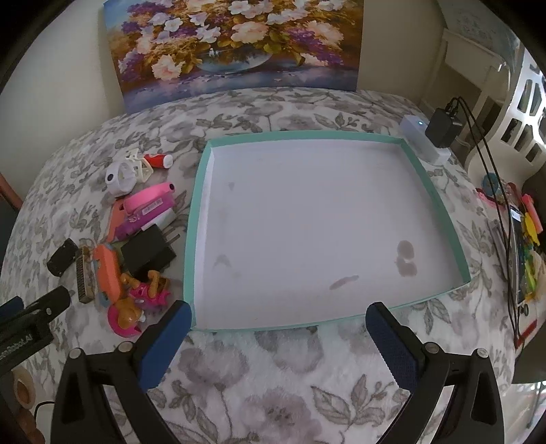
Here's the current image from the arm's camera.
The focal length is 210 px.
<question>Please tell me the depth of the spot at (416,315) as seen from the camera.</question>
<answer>17.7 cm</answer>
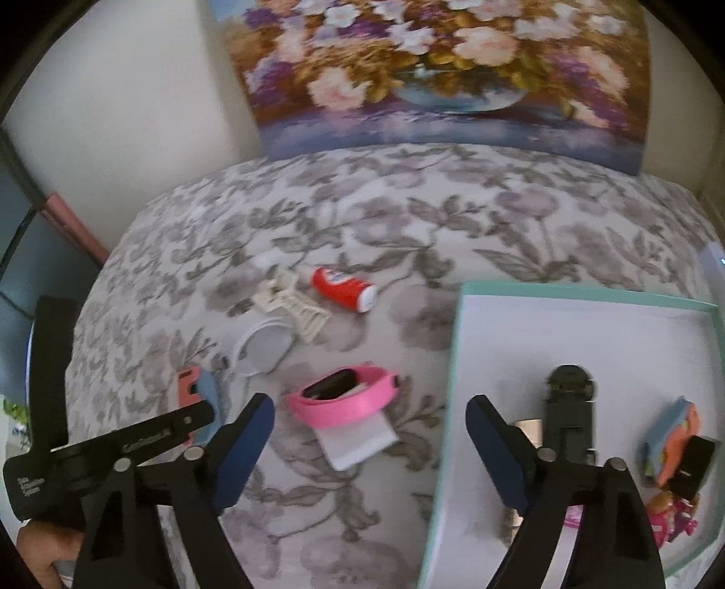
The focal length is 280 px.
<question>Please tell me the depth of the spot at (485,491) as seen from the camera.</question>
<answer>13.8 cm</answer>
